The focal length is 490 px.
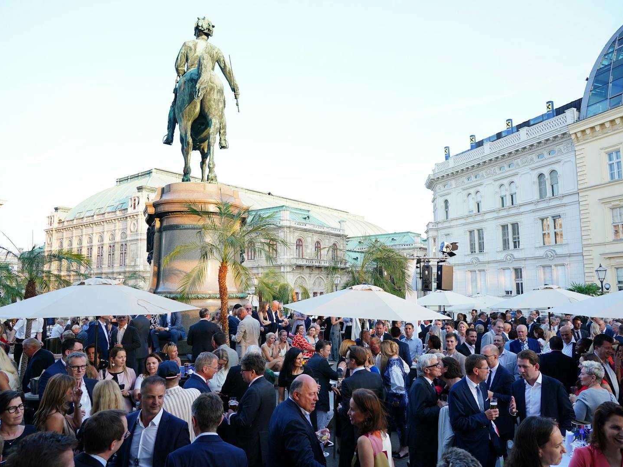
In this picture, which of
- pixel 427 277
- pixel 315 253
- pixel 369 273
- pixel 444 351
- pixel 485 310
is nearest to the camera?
pixel 444 351

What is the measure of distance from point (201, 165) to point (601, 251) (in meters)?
28.7

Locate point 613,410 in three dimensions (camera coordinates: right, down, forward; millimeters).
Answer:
(2297, 1347, 3651)

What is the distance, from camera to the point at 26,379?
290 inches

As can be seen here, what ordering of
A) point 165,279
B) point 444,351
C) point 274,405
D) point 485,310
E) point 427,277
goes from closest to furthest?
point 274,405
point 444,351
point 165,279
point 427,277
point 485,310

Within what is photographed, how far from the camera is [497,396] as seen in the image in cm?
572

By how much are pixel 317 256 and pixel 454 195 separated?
2850 cm

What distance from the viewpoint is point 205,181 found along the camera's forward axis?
1374 cm

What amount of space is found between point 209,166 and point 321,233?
5748 centimetres

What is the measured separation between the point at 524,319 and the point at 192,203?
36.4ft

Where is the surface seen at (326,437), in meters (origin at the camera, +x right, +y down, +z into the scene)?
(0.13, 1.81, 4.31)

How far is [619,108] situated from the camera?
30.3 meters

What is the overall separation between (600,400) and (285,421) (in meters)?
3.60

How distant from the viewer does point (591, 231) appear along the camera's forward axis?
32.6 metres

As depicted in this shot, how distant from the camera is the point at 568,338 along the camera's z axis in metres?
9.05

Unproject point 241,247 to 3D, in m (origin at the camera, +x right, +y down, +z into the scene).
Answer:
(-1.88, 0.37, 13.09)

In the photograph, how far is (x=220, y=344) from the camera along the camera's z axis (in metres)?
8.12

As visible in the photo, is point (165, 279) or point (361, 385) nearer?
point (361, 385)

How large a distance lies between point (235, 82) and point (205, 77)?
47.0 inches

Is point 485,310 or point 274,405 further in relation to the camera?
point 485,310

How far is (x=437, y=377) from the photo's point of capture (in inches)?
237

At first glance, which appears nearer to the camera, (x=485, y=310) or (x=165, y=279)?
(x=165, y=279)

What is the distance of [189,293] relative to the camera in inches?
492
